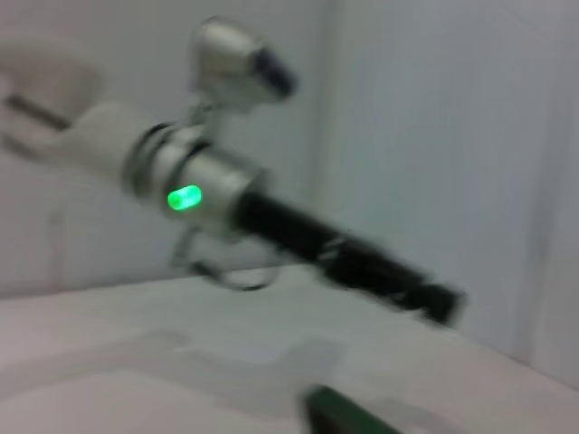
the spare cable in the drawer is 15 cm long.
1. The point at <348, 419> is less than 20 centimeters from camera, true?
nope
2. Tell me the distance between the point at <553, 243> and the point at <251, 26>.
roughly 46.7 centimeters
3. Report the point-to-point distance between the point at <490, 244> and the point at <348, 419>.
roughly 31.1 centimeters
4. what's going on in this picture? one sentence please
a blurry view of a pale robot arm with a dark tool on its end, reaching over a white surface with plain pale walls behind it.
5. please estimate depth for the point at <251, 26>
roughly 73.1 centimeters
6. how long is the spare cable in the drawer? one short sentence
the spare cable is 15 cm long.
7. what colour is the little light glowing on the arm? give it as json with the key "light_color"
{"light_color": "green"}
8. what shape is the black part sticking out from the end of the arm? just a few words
long, roughly cylindrical rod
